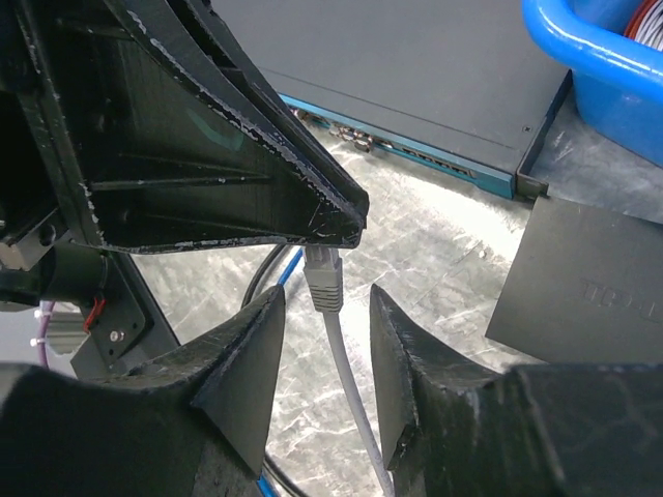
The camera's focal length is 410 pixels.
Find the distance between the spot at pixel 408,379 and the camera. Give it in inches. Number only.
2.8
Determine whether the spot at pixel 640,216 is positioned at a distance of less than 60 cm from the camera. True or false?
True
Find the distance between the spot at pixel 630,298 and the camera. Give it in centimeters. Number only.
23.2
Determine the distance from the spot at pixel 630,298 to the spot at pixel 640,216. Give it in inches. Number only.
2.4
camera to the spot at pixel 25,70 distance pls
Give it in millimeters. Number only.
88
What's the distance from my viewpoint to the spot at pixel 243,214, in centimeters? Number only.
13.1
